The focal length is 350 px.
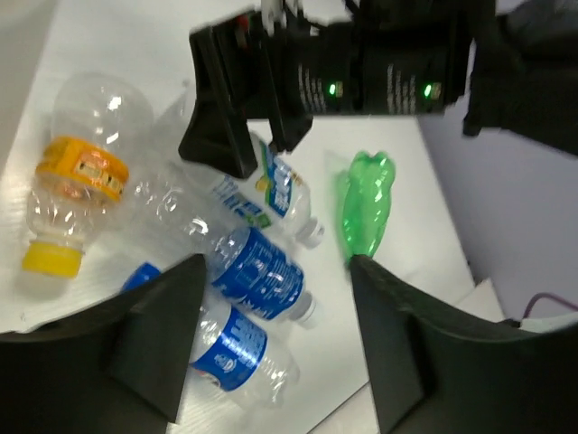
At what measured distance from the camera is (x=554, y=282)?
63.7cm

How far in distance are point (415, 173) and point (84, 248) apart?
547 mm

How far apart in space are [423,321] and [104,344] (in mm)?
67

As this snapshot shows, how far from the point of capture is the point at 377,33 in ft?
0.663

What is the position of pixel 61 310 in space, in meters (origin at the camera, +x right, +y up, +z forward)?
(-0.163, -0.063, 0.248)

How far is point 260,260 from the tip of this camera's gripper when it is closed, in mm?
146

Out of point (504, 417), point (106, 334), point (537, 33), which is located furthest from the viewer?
point (537, 33)

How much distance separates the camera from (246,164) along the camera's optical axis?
0.254 meters

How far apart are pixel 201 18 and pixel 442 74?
327 mm

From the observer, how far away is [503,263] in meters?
0.692

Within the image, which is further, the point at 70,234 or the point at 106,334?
the point at 70,234

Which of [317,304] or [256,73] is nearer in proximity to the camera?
[256,73]

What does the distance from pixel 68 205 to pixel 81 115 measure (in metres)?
0.071

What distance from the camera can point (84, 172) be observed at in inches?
9.12

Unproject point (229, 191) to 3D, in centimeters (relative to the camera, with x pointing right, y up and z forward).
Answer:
(-5.6, 2.8, 32.0)

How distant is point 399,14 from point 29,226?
27.5cm

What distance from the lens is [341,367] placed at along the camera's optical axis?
0.400 metres

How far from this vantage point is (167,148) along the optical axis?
33.4 cm

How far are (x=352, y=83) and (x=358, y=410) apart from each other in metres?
0.349

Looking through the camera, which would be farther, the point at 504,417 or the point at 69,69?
the point at 69,69

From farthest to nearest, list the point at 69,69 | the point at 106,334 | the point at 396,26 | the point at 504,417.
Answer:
the point at 69,69
the point at 396,26
the point at 106,334
the point at 504,417

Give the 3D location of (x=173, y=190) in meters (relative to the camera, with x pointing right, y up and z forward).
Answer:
(-0.109, 0.030, 0.327)

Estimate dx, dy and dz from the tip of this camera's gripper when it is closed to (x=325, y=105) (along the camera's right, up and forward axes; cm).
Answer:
(2.8, 9.3, 8.3)

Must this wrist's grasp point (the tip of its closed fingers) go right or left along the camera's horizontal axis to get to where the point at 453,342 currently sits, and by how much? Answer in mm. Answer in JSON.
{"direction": "right", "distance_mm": 32}

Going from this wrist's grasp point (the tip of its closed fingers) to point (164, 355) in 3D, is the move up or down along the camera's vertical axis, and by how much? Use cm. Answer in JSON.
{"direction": "down", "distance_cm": 2.3}

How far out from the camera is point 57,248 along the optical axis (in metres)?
0.225

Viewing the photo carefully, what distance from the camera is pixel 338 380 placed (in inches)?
15.39
